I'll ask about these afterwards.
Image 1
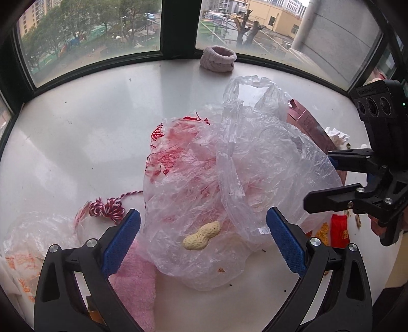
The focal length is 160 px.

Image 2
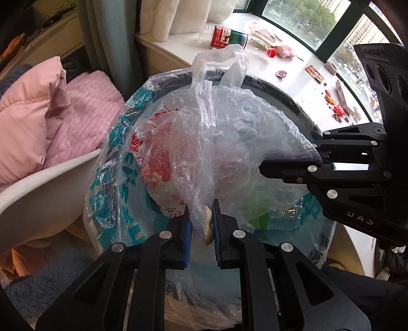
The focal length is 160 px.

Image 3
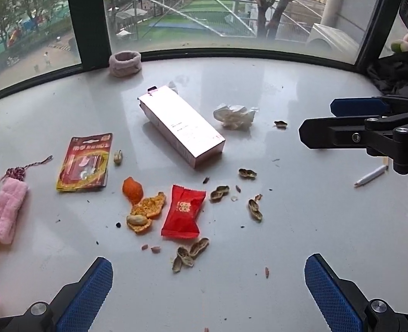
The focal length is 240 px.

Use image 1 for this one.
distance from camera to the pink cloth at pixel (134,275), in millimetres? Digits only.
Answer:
92
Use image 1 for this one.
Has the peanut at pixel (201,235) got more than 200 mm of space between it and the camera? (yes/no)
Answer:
No
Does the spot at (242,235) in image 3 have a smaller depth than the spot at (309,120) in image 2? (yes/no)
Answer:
No
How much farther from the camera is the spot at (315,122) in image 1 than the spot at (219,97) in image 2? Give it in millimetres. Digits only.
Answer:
93
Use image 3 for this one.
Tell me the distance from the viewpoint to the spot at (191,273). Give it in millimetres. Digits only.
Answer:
256
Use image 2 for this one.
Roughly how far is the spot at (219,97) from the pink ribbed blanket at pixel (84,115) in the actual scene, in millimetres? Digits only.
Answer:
289
